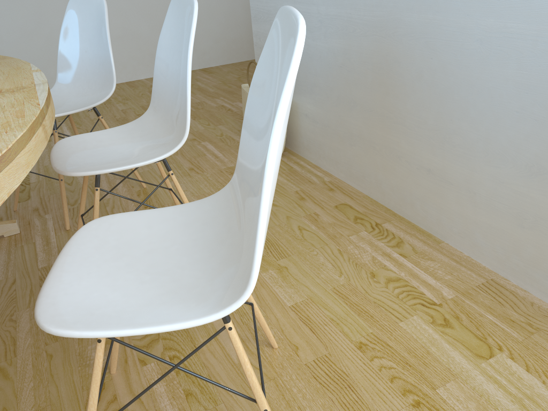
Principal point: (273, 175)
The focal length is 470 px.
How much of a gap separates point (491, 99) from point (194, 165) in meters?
1.60

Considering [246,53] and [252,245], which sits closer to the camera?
[252,245]

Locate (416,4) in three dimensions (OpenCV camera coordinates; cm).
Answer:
(46, -55, 154)

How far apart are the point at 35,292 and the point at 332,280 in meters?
1.01

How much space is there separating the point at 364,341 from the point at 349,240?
512 mm

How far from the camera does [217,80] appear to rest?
437 cm

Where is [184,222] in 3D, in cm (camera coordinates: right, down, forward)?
(-20, 10, 105)

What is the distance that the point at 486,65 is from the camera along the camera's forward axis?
4.45ft

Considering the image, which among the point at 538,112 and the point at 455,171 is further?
the point at 455,171

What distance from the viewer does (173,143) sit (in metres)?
1.47

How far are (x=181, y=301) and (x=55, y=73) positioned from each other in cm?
413

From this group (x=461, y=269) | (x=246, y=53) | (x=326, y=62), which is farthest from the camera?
(x=246, y=53)

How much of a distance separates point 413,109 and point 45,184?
1893 mm

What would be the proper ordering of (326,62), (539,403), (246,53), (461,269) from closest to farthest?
1. (539,403)
2. (461,269)
3. (326,62)
4. (246,53)

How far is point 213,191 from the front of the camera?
2234mm

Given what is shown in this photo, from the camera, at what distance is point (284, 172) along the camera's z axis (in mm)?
2370

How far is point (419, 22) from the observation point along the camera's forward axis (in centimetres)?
154

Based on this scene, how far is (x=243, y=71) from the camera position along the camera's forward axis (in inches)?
182

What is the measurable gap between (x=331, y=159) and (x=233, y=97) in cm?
170

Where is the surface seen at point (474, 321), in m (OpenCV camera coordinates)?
(0.57, 0.41, 1.33)

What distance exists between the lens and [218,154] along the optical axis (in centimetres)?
266

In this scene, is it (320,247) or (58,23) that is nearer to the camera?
(320,247)

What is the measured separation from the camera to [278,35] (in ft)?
2.76
